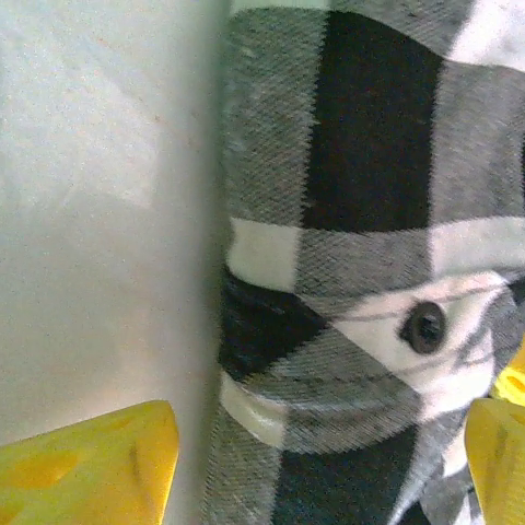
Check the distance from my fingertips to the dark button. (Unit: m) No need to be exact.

0.03

